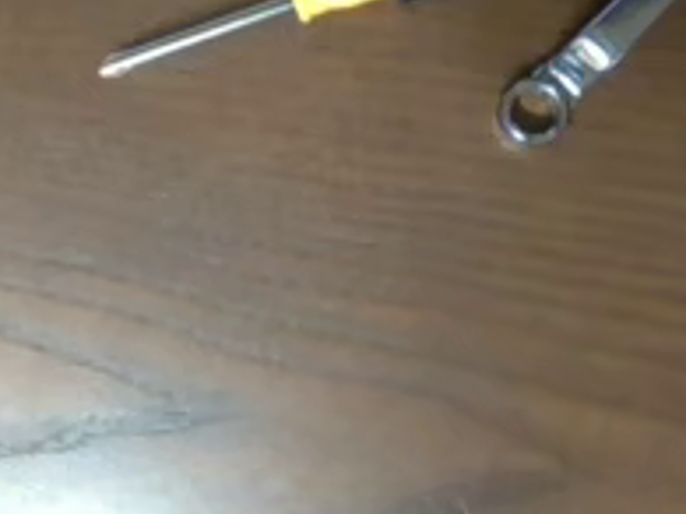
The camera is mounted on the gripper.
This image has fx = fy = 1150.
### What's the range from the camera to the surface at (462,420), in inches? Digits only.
11.2

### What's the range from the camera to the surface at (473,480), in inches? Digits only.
11.2

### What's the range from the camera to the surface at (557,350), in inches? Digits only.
11.1

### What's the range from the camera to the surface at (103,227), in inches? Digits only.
11.1

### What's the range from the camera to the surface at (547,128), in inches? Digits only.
11.0

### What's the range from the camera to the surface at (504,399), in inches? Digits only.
11.1

